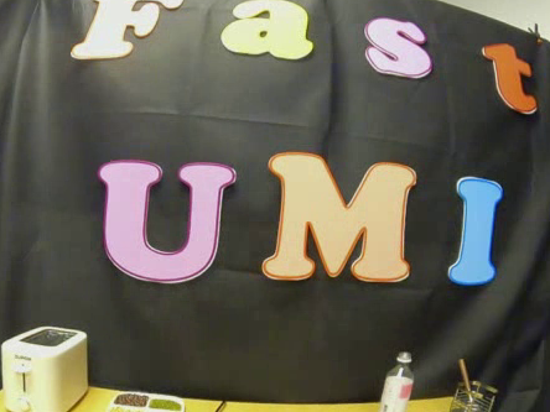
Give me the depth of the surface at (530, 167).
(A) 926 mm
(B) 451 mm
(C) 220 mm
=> (A)
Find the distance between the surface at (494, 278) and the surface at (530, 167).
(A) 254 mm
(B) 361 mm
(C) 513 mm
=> (B)
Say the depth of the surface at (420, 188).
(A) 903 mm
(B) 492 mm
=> (A)
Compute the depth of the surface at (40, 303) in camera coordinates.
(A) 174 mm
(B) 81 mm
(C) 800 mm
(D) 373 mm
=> (C)
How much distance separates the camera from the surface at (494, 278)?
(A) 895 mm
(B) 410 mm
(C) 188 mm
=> (A)
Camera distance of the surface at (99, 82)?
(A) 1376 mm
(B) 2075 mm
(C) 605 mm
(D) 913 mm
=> (D)
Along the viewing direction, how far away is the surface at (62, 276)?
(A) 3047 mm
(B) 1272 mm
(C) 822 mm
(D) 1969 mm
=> (C)
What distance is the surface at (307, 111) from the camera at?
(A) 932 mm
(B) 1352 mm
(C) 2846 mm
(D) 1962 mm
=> (A)
